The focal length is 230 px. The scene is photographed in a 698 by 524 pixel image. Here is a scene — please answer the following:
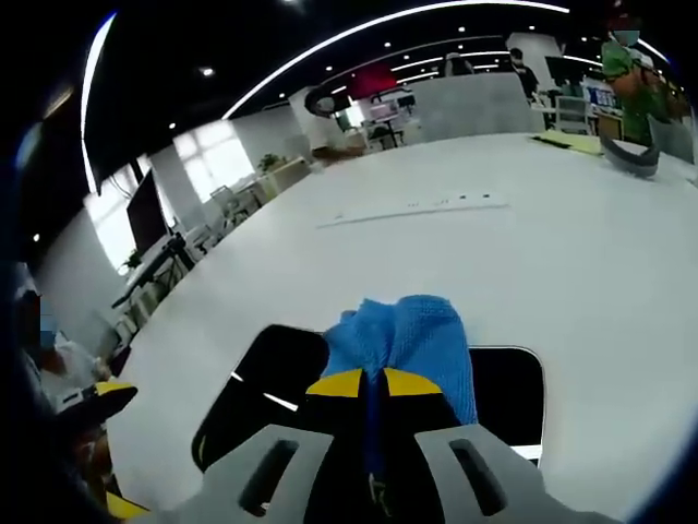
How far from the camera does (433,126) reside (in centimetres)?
71.8

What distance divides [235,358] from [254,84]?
5.088 m

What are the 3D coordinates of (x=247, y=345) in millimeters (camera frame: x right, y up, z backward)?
(-116, -76, -201)

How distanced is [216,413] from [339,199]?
1.379 feet

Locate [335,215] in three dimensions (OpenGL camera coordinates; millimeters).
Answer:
(-47, 92, -385)

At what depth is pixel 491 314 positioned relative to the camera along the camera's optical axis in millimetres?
139

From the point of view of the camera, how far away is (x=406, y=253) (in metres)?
0.229

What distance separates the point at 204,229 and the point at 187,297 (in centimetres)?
384.4

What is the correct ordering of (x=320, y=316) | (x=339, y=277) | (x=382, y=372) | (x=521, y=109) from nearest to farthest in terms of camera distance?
(x=382, y=372), (x=320, y=316), (x=339, y=277), (x=521, y=109)

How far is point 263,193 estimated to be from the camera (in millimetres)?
3539

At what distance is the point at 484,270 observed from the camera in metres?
0.172

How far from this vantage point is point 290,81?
12.380 ft

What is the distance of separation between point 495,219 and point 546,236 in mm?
63

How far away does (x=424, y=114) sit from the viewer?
708mm

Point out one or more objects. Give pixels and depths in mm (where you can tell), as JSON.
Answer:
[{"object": "blue cloth", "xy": [409, 338], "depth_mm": 118}, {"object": "mirror", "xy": [273, 366]}]

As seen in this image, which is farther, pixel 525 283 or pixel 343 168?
pixel 343 168

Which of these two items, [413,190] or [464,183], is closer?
[464,183]

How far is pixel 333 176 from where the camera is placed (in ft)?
2.256
